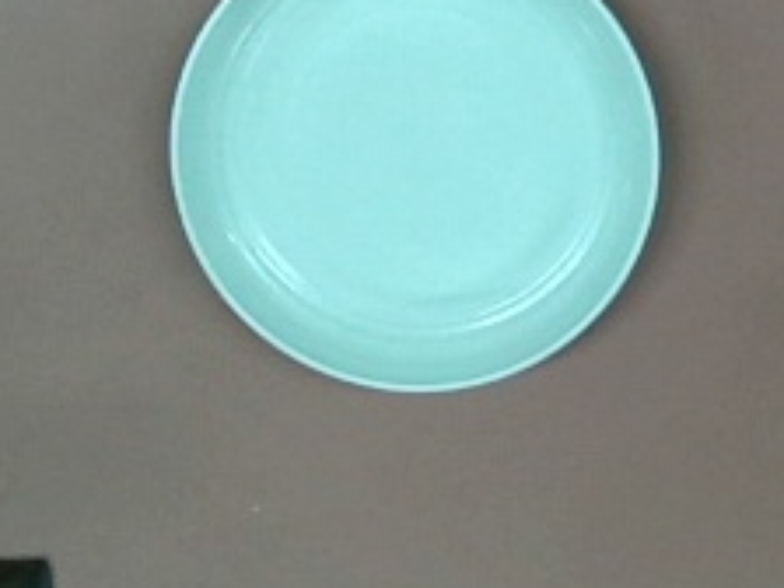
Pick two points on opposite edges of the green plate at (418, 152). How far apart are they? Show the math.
True span ≈ 19.8 cm
Edge pixels: (173, 152), (656, 152)
Span in the image = 656 - 173 = 483 px
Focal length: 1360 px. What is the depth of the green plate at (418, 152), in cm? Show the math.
Depth = focal length * true span / span in the image = 1360 * 19.8 / 483 = 55.8 cm
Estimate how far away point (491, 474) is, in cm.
60.2
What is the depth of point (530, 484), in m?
0.60
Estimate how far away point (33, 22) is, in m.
0.57
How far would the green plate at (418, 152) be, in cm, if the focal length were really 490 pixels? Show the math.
Depth = focal length * true span / span in the image = 490 * 19.8 / 483 = 20.1 cm
